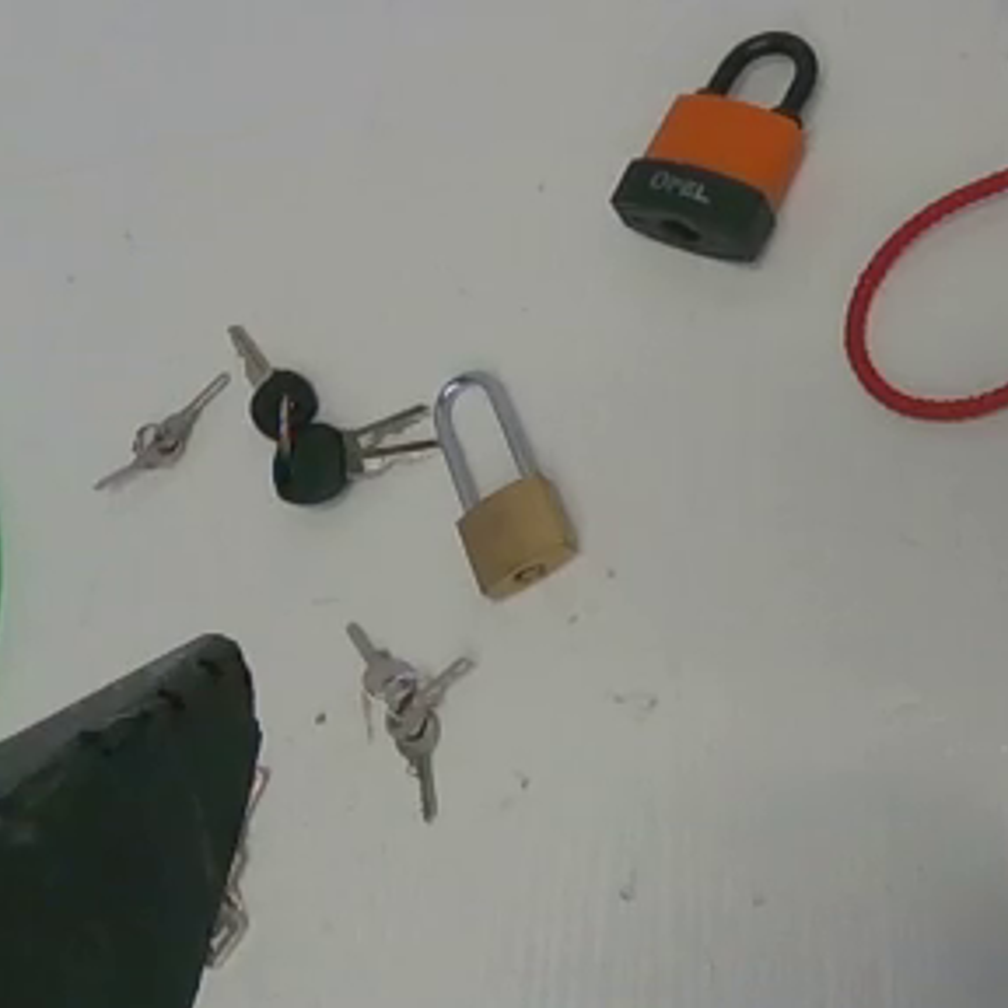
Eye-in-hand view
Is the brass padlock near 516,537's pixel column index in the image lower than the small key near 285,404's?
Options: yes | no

no

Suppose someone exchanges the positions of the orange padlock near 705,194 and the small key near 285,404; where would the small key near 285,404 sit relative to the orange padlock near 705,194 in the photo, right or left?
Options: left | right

right

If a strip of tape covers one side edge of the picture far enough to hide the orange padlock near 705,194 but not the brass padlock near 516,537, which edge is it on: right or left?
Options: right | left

right

